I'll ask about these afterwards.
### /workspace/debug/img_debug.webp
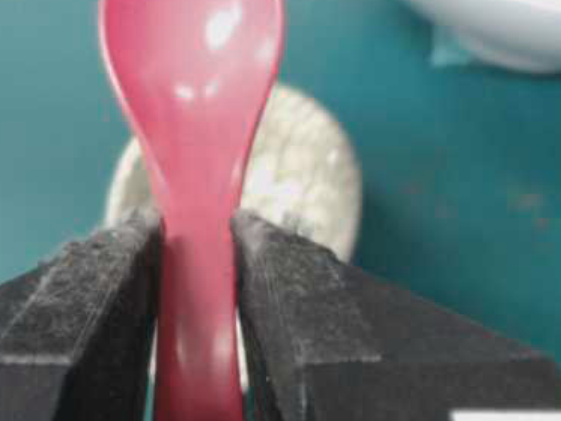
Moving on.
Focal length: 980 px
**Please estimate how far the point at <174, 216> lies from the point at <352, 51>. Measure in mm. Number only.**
156

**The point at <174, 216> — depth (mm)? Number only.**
166

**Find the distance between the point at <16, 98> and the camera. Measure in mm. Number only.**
295

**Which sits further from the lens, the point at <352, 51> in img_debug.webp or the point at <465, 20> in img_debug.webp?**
point at <352, 51> in img_debug.webp

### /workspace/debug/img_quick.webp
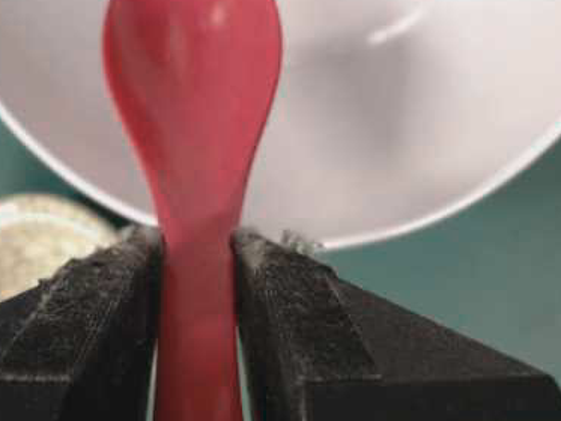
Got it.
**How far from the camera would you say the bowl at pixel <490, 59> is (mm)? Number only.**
215

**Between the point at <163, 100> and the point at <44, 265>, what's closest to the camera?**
point at <163, 100>

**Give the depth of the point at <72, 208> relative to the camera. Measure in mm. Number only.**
252

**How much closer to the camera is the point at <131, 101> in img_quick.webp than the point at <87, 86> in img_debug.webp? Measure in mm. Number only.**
123

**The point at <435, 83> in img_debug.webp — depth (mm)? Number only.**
302

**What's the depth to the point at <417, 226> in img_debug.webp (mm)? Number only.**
274

